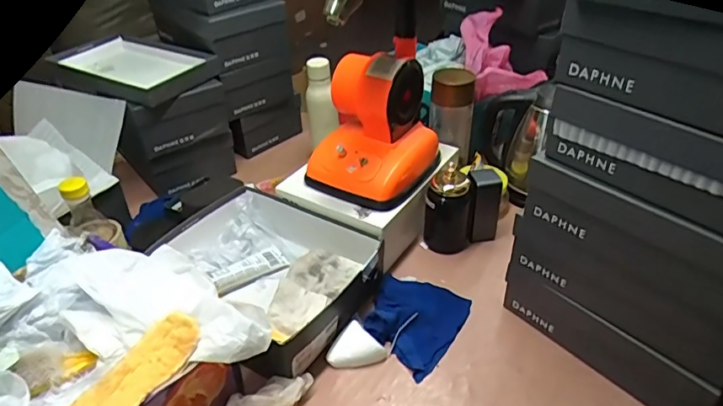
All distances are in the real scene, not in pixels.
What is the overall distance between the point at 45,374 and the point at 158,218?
0.417 m

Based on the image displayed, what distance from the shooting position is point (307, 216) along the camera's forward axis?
2.948 ft

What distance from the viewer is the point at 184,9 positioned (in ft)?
3.397

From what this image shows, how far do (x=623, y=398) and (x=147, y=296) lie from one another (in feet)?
2.059

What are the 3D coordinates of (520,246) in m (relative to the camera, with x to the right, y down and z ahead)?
(0.227, 0.062, 0.755)

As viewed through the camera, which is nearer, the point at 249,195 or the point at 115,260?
the point at 115,260

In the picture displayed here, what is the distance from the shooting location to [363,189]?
866 millimetres

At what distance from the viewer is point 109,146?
3.225 ft

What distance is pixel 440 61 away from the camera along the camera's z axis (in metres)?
1.207

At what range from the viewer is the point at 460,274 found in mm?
885

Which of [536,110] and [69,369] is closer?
[69,369]

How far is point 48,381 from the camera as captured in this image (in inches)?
22.96

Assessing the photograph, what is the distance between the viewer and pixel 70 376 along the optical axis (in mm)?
597

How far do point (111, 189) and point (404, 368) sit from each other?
0.607 m

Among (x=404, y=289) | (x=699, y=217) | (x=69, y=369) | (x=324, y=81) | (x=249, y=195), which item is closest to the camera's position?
(x=699, y=217)

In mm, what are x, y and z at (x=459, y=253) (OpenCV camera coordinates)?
(175, 90, 944)

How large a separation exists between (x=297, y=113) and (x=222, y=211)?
0.413 meters

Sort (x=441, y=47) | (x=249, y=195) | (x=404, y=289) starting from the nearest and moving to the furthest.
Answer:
(x=404, y=289) → (x=249, y=195) → (x=441, y=47)

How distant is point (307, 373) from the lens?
0.724m

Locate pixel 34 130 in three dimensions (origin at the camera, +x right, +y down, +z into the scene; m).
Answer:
(-0.620, -0.136, 1.001)

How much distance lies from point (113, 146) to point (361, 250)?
0.507m

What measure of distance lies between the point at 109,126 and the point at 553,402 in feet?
2.872

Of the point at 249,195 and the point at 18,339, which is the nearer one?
the point at 18,339
